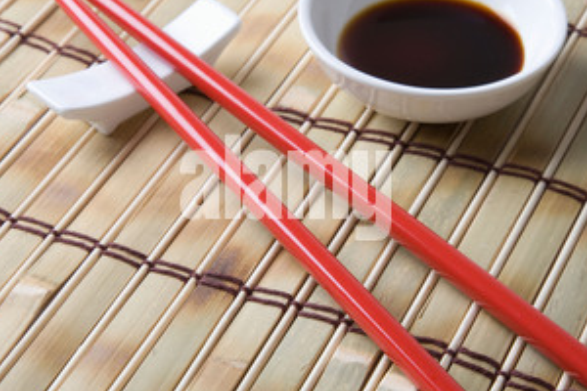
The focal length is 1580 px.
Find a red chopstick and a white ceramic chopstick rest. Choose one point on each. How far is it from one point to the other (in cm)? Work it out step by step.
Red chopstick: at (345, 184), depth ≈ 43.6 cm
White ceramic chopstick rest: at (116, 90), depth ≈ 46.2 cm
Offset across the image ≈ 7.2 cm
Depth offset = 46.2 - 43.6 = 2.6 cm
Total distance = √(offset across the image² + depth offset²) = √(7.2² + 2.6²) = 7.7 cm
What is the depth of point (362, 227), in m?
0.440
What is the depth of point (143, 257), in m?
0.437
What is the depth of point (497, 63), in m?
0.460
